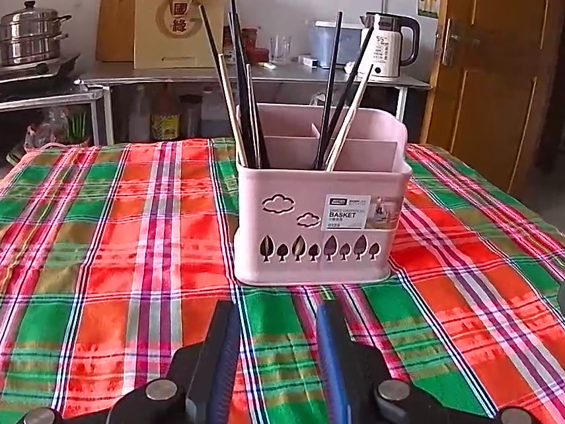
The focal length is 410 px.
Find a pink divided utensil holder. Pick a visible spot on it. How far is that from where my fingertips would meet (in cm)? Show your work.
Where the fingertips would meet: at (280, 313), depth ≈ 13.1 cm
Pink divided utensil holder: at (310, 225), depth ≈ 34.0 cm
Ahead = object depth − fingertip depth = 34.0 − 13.1 = 20.9 cm
Right of the fingertips ≈ 2.4 cm
Down from the fingertips ≈ -1.9 cm
Distance = √(ahead² + right² + down²) = √(20.9² + 2.4² + (-1.9)²) = 21.1 cm
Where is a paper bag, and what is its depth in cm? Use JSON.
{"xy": [170, 32], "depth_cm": 125.2}
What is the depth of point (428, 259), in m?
0.398
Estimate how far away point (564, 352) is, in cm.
28.0
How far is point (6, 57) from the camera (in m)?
1.090
